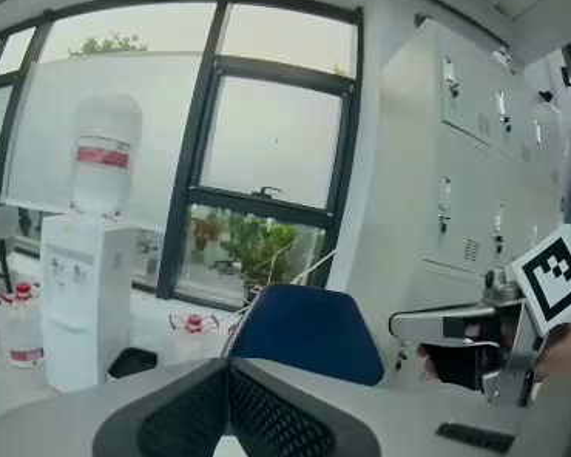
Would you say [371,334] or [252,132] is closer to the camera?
[371,334]

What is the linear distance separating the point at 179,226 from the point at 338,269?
37.40 inches

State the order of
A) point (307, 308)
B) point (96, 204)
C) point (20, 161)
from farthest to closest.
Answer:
1. point (20, 161)
2. point (96, 204)
3. point (307, 308)

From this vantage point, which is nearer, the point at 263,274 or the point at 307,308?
the point at 307,308

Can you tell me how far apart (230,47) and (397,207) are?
57.30 inches

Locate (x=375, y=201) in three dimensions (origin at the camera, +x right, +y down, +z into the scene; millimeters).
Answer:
(411, -123, 1073)

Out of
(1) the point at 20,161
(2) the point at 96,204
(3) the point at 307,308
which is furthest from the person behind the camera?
(1) the point at 20,161

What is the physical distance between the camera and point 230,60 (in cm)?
129.4

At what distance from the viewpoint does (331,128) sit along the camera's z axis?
1.450 m

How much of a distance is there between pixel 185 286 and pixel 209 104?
3.873 ft

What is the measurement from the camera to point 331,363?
0.585 m

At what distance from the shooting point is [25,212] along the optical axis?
114.5cm

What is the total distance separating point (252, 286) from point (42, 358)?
124.8 cm

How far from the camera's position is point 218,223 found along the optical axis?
1.409m

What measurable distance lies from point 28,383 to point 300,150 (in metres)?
1.949

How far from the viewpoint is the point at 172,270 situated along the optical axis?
4.211 feet

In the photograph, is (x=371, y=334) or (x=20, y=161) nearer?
(x=371, y=334)

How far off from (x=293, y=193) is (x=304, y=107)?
55.3cm

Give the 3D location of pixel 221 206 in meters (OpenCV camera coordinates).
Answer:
(-0.374, -0.137, 1.343)

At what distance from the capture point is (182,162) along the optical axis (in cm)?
125.2

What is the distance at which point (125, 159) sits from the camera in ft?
2.487

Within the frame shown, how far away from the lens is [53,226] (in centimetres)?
59.4

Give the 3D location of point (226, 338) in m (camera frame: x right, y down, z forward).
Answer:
(-0.245, 0.487, 0.932)
